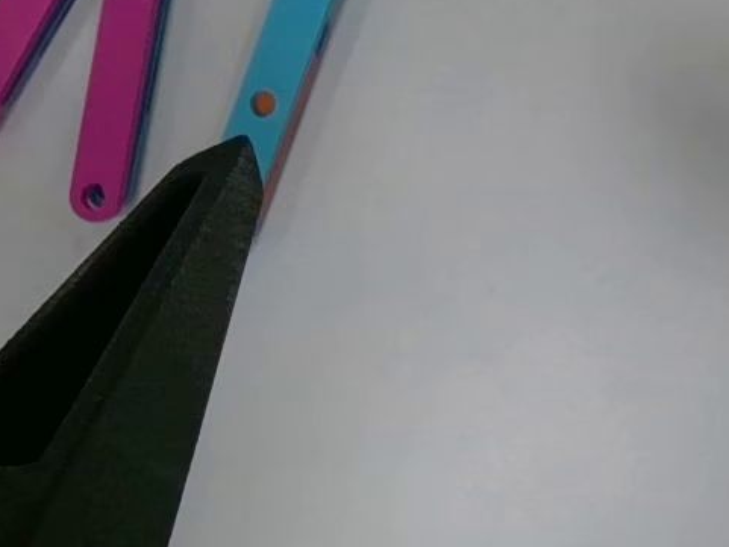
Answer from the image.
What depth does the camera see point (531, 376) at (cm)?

33.0 centimeters

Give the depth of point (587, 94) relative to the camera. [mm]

322 millimeters

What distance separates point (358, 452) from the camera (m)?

0.351 meters

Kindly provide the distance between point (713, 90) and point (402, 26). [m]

0.109 meters

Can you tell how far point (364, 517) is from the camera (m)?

0.351 meters

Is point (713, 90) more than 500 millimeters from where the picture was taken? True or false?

false

